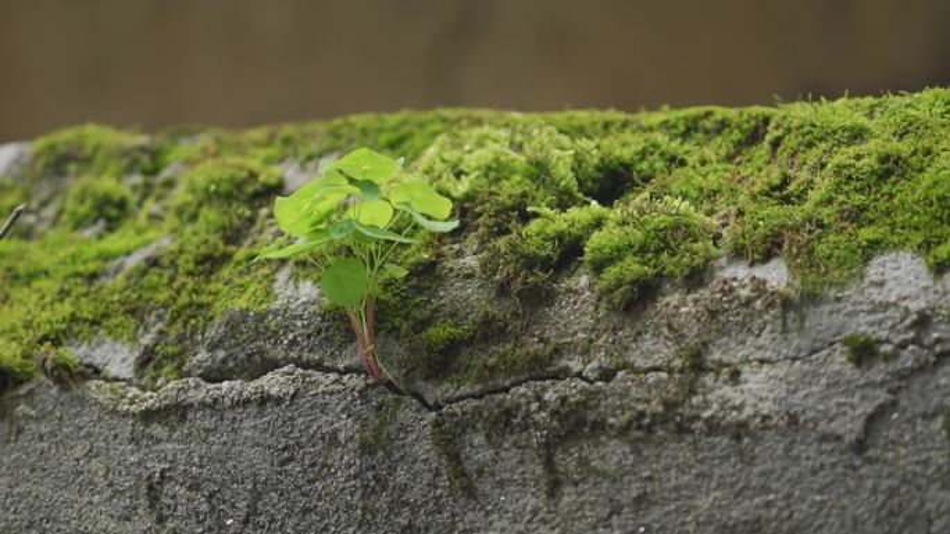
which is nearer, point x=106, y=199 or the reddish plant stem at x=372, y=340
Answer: the reddish plant stem at x=372, y=340
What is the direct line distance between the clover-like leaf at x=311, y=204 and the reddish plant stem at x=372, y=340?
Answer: 4.7 centimeters
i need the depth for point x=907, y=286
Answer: 40.6 centimeters
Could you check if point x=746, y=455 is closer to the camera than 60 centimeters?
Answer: yes
